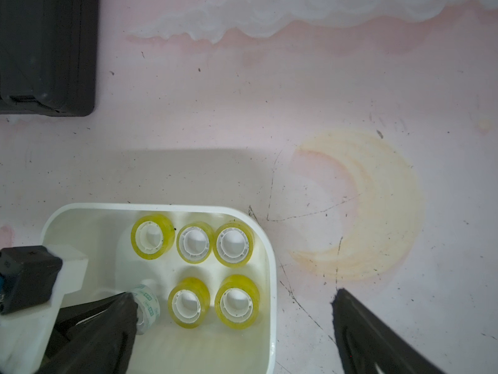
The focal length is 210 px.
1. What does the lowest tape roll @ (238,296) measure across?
Something like 4.8 centimetres.
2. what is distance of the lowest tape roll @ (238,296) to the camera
24.6 centimetres, roughly.
